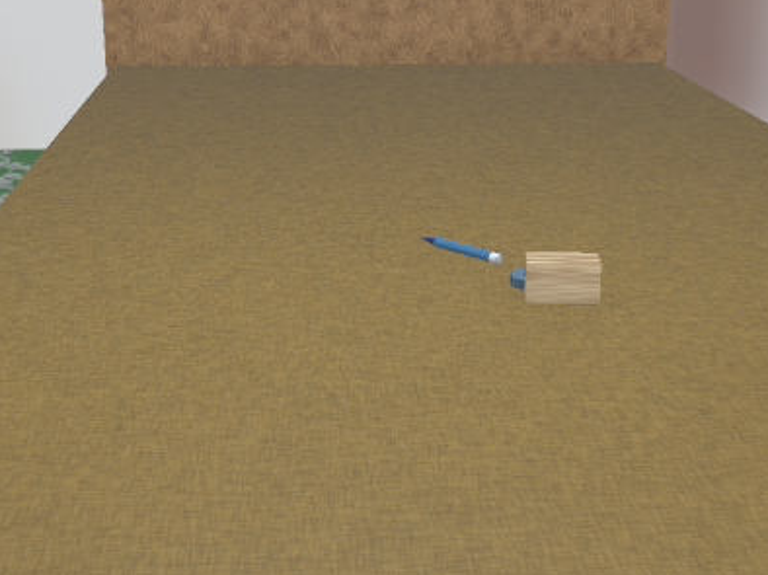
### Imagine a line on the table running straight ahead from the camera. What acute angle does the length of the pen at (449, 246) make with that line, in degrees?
43

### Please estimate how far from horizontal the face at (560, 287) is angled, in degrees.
90

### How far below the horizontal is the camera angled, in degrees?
18

